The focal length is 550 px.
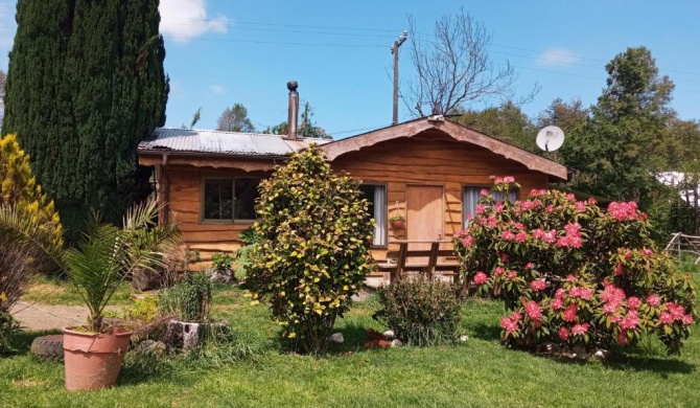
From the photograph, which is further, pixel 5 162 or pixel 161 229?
pixel 5 162

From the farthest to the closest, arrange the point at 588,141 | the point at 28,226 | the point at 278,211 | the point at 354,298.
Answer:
the point at 588,141
the point at 354,298
the point at 278,211
the point at 28,226

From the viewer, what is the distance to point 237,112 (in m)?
55.5

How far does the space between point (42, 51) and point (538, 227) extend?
10678mm

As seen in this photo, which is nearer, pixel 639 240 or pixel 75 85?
pixel 639 240

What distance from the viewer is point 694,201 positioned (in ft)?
70.6

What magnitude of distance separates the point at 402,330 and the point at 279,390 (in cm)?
256

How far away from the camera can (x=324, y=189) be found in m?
6.64

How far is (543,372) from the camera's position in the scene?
6059mm

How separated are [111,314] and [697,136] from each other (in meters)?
46.3

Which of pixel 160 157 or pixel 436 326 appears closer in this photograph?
pixel 436 326

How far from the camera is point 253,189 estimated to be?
12.7 m

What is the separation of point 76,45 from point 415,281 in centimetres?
916

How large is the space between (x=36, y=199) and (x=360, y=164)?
6.96 metres

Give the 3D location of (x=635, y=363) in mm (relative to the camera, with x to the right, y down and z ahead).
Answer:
(3507, 1955, 6805)

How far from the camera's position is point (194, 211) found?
472 inches

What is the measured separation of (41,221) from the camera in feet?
23.6

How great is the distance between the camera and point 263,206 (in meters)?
6.64

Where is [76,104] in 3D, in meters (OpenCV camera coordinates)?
(-5.79, -2.11, 11.75)

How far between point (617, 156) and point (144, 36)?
15.8 meters

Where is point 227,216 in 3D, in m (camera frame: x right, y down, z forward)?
(-2.75, 0.27, 12.42)

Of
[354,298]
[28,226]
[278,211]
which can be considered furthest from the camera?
[354,298]

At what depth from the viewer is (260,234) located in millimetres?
6645
